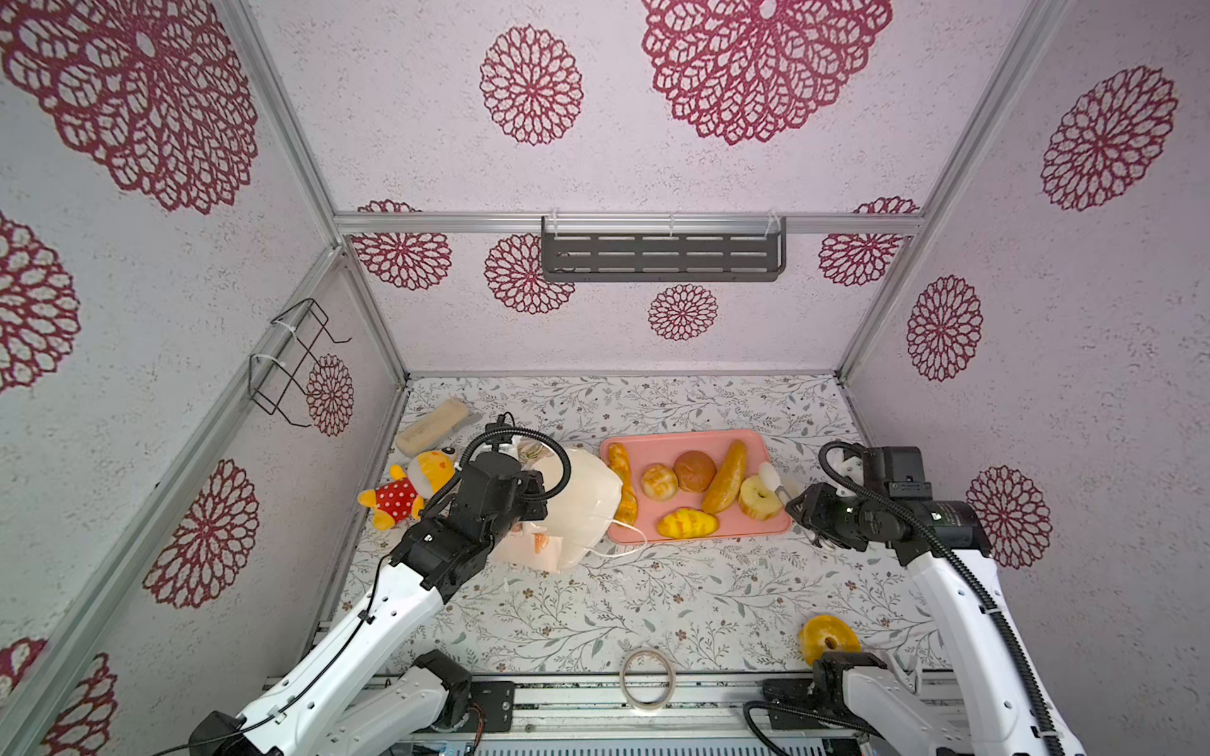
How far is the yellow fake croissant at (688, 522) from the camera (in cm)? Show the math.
Edges: (657, 522), (719, 522)
True span: about 12.3 cm
Span in pixels = 719 - 657 = 62 px
Focal length: about 470 px
Depth = focal length * true span / span in pixels = 470 * 12.3 / 62 = 93.2 cm
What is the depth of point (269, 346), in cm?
76.8
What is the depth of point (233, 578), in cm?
72.1
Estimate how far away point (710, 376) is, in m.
1.245
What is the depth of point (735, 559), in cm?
92.3
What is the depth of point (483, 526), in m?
0.547
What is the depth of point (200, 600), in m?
0.659
